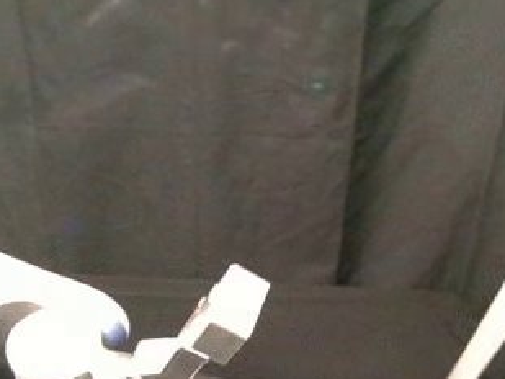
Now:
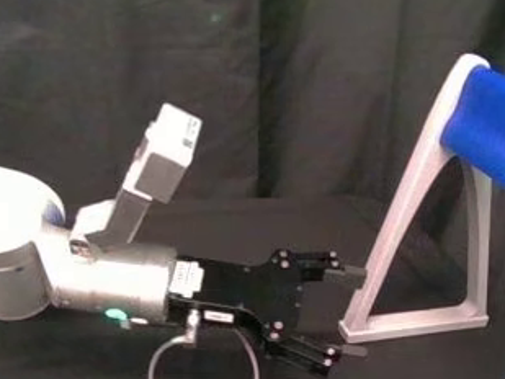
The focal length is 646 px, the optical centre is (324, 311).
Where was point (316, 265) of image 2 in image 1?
out of view
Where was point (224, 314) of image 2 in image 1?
out of view
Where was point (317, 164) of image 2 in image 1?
[401, 256]
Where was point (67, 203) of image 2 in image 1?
[147, 274]
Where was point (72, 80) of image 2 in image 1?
[165, 160]
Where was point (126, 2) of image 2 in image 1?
[225, 90]
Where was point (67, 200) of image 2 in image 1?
[147, 271]
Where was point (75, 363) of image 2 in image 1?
out of view
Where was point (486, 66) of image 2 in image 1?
out of view
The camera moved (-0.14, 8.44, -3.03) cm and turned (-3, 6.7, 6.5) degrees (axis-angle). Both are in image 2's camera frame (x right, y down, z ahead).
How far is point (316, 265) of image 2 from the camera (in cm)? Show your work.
Match in image 1: out of view, so can't triangulate
Depth by eye ≈ 51.5 cm
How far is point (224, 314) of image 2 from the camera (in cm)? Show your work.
Match in image 1: out of view, so can't triangulate
Depth by eye ≈ 47.5 cm
